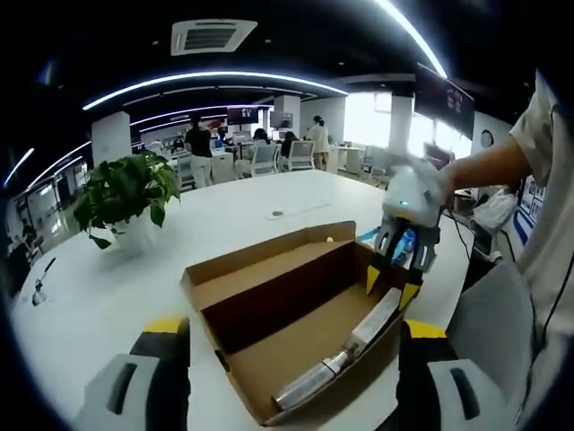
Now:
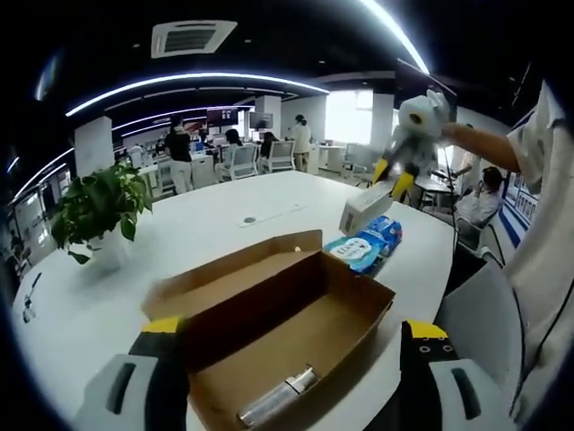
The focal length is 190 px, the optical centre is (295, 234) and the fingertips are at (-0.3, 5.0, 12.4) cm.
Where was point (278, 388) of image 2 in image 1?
[315, 369]
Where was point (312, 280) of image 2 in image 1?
[345, 268]
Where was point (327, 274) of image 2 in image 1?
[359, 263]
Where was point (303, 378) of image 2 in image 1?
[339, 359]
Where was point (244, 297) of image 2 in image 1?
[279, 282]
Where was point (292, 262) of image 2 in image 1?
[327, 250]
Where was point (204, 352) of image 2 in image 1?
[239, 334]
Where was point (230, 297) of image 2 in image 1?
[266, 281]
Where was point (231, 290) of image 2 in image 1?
[266, 275]
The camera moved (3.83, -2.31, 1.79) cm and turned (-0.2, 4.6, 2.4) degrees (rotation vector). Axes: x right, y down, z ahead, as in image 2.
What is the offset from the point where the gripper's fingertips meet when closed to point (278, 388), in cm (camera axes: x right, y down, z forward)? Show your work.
In image 1: (315, 369)
Lens distortion: too large to triangulate
Estimated depth ≈ 17.5 cm
Right of the camera ≈ -2.2 cm
Down from the camera ≈ 18.8 cm
Offset = (right, down, depth) − fingertips = (-2.2, 18.8, 17.5) − (-0.3, 5.0, 12.4) = (-1.9, 13.8, 5.1) cm
Between the fingers? no
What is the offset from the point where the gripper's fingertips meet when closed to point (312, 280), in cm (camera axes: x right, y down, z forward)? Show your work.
In image 1: (345, 268)
Lens distortion: too large to triangulate
Estimated depth ≈ 34.1 cm
Right of the camera ≈ 3.0 cm
Down from the camera ≈ 8.5 cm
Offset = (right, down, depth) − fingertips = (3.0, 8.5, 34.1) − (-0.3, 5.0, 12.4) = (3.3, 3.5, 21.7) cm
Between the fingers? no
